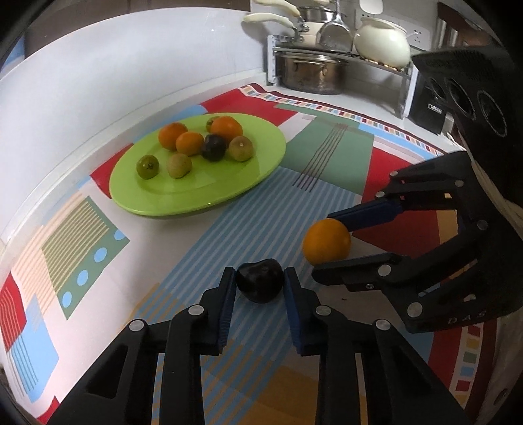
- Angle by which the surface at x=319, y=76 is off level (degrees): 85
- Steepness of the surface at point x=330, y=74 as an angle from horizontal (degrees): 87
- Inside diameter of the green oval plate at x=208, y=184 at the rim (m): 0.19
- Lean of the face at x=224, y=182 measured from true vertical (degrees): 72
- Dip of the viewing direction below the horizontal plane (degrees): 48
